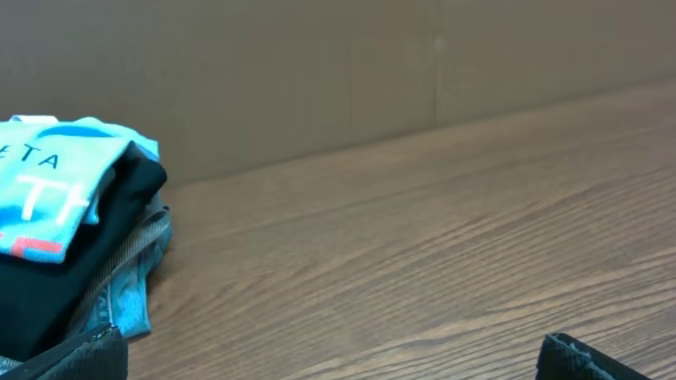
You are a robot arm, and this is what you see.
Query: How far from the camera would you say the brown wall @ 306,47 is? Round it. Answer in a sentence.
Result: I'd say 23 inches.
Query: distance from the brown wall @ 306,47 to the point at 642,224? Round it. Tell me briefly.
Result: approx 17 inches
Query: The point at 462,30 is further than the point at 6,44 by how much? Round it. Tell me briefly.
Result: Around 7 inches, I think.
Query: checking depth order, the point at 642,224 or the point at 314,99 nearer the camera? Tell me briefly.
Result: the point at 642,224
Query: Is the point at 342,260 nearer the camera than the point at 75,280 is? True or false?
Result: False
